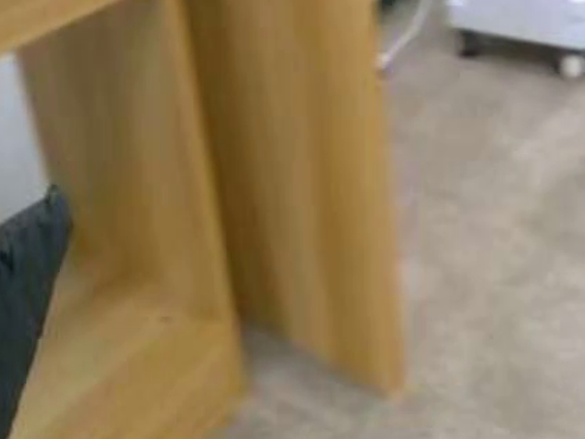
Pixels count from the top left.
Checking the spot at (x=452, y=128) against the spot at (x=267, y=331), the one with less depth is the spot at (x=267, y=331).
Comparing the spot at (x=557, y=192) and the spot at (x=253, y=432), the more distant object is the spot at (x=557, y=192).
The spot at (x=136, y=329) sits 77 cm from the camera.
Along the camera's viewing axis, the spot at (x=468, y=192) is 105 cm out.
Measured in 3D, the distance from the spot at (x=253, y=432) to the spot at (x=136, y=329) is 16 cm.
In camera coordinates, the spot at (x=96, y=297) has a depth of 83 cm.
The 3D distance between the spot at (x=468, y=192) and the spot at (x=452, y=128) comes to 18 cm.
